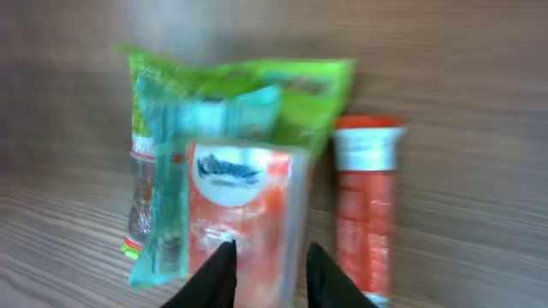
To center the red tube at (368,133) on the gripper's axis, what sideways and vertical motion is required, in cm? Getting the TCP in line with the red tube takes 5.4cm right and 1.6cm up.
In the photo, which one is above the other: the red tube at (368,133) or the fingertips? In the photo, the red tube at (368,133) is above the fingertips.
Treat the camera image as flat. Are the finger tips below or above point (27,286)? The finger tips appear above point (27,286) in the camera image.
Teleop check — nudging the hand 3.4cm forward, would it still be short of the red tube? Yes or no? Yes.
